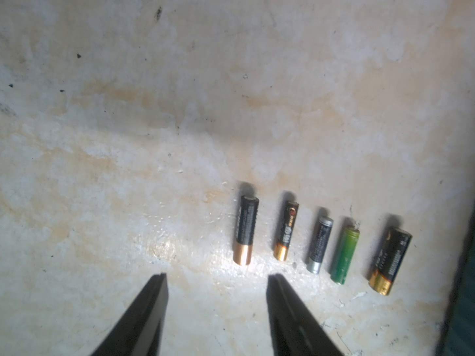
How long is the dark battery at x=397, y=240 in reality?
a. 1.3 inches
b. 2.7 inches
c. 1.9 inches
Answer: c. 1.9 inches
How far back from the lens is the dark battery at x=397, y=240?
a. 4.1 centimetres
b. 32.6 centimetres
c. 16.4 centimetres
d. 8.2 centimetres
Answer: c. 16.4 centimetres
